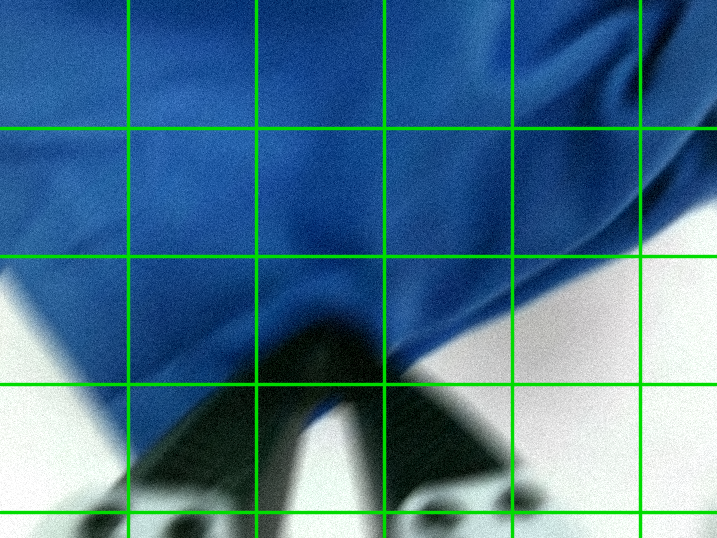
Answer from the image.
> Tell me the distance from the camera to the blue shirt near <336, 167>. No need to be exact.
The blue shirt near <336, 167> has a depth from the camera of 12 centimetres.
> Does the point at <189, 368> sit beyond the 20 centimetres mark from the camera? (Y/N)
N
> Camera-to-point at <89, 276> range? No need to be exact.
In this image, the depth of the point at <89, 276> is roughly 13 centimetres.
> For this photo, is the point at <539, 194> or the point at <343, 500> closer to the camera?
Comparing how far the point at <539, 194> and the point at <343, 500> are from the camera, the nearer is the point at <539, 194>.
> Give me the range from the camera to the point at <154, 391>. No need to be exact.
From the lens, the point at <154, 391> is about 14 centimetres away.
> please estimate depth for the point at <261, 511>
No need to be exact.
The point at <261, 511> appears at a camera distance of 8 centimetres.
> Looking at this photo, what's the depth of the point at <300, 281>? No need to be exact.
The camera sees the point at <300, 281> at a depth of 13 centimetres.
